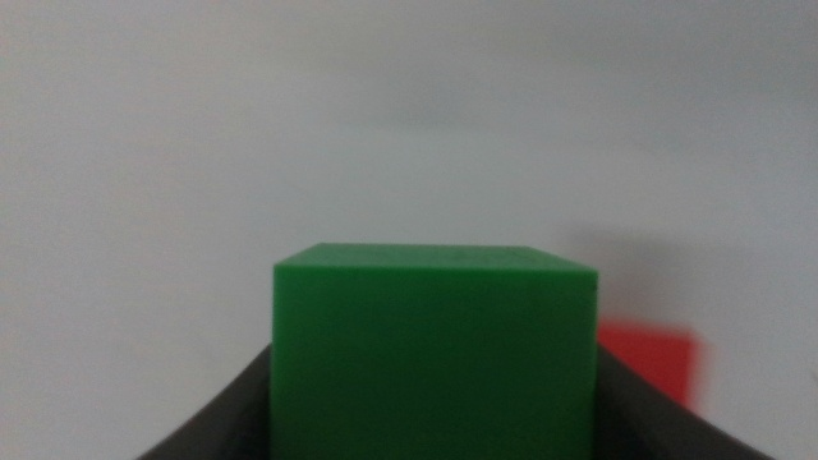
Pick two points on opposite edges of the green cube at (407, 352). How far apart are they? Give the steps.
Physical span ≈ 5.4 cm
Endpoints: (272, 352), (596, 352)
Span in pixels = 596 − 272 = 324 px
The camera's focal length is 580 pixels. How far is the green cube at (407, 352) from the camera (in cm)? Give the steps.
Depth = focal length × physical span / span in pixels = 580 × 5.4 / 324 = 9.7 cm
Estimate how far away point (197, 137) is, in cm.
26.5
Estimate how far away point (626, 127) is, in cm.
28.1
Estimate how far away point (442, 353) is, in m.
0.092
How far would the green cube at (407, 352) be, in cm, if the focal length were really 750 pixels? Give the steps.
Depth = focal length × physical span / span in pixels = 750 × 5.4 / 324 = 12.5 cm
